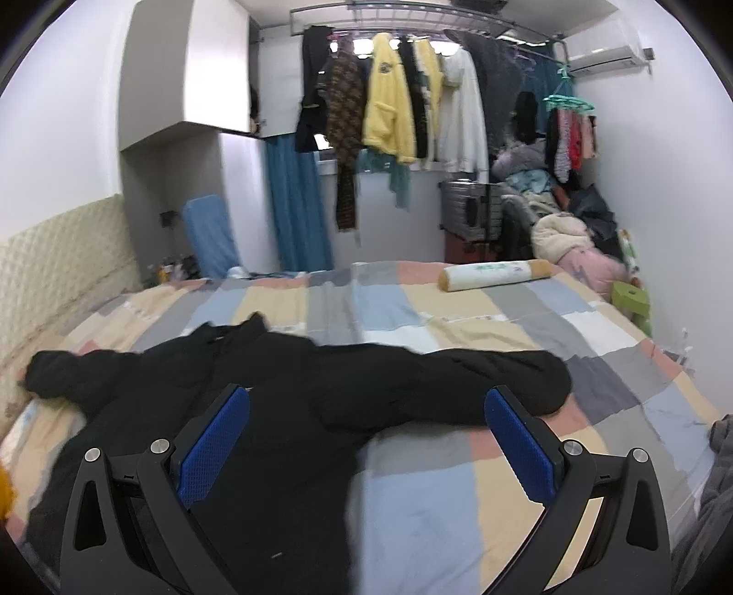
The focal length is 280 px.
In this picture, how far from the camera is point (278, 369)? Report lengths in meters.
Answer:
The camera is 0.485m from point (278, 369).
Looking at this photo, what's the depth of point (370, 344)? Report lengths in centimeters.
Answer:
About 46.5cm.
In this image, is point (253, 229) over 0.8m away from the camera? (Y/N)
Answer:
Y
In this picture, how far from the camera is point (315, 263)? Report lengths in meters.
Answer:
2.265m from the camera.
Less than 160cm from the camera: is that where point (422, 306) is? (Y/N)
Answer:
Y
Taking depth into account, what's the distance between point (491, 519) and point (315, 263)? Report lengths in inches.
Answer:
I'd say 85.9in.
